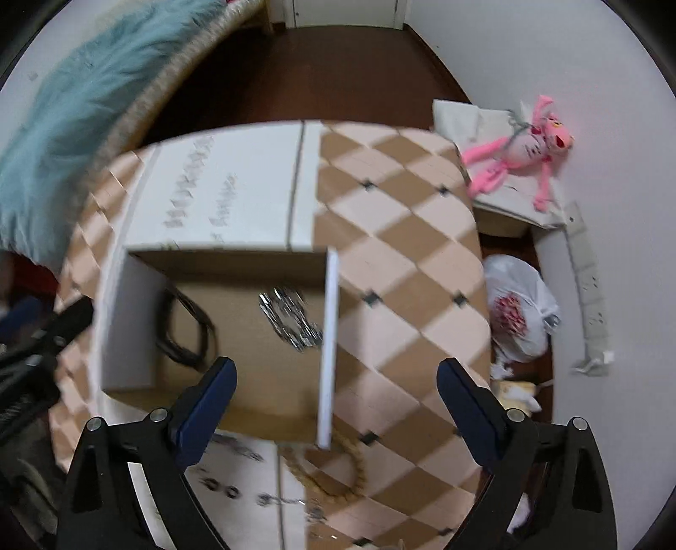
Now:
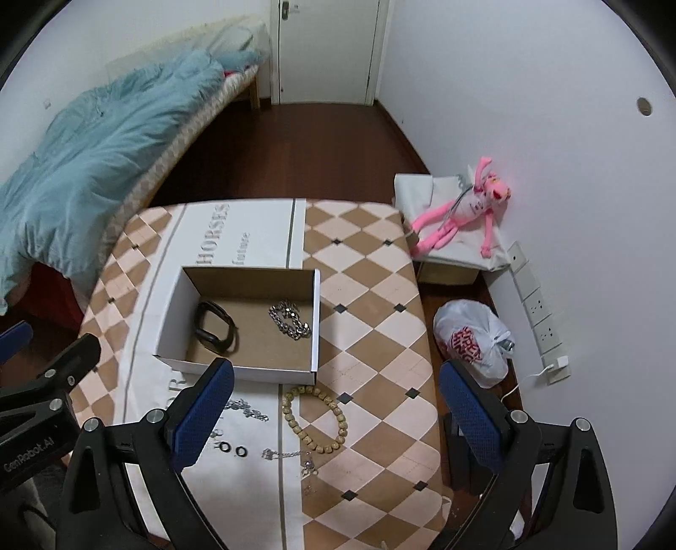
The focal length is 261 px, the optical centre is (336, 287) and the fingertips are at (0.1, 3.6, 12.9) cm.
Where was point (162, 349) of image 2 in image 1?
[112, 371]
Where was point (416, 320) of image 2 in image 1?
[480, 320]
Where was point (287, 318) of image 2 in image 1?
[288, 316]
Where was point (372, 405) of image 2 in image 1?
[404, 445]
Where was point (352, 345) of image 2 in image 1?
[386, 359]
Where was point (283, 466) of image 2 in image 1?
[283, 511]
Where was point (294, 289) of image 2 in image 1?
[299, 267]
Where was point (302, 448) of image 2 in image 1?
[307, 495]
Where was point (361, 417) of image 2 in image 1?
[387, 461]
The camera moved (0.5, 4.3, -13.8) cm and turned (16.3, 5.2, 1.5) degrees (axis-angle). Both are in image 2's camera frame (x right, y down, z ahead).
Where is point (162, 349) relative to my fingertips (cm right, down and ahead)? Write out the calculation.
Match in image 1: (112, 371)
Lens distortion: too large to triangulate
Estimated depth ≈ 23.9 cm
Right of the camera ≈ -19.4 cm
Down from the camera ≈ 6.9 cm
Offset = (right, down, depth) - fingertips = (-19.4, 6.9, 23.9) - (0.1, 3.6, 12.9) = (-19.5, 3.3, 11.0) cm
If I closed now, would that point be between the fingertips? no
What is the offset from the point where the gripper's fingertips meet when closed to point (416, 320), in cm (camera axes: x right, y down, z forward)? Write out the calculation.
Match in image 1: (480, 320)
Lens distortion: large, but it mostly cancels out here
Corrected for the turn = (480, 320) rotated by (-16.3, -5.2, -1.5) degrees = (462, 393)
Disparity in y = 393 - 320 = 73 px
Pixels from centre = 393 - 287 = 106 px
Depth = (focal length · move down - pixels from centre · move ahead) / disparity = (261 · 4.3 - 106 · (-13.8)) / 73 = (1122.3 - (-1462.8)) / 73 = 2585.1 / 73 = 35.4 cm
Right of the camera ≈ 11.3 cm
Down from the camera ≈ 4.6 cm
Offset = (right, down, depth) - fingertips = (11.3, 4.6, 35.4) - (0.1, 3.6, 12.9) = (11.2, 1.0, 22.5) cm
If I closed now, would that point be between the fingertips? no
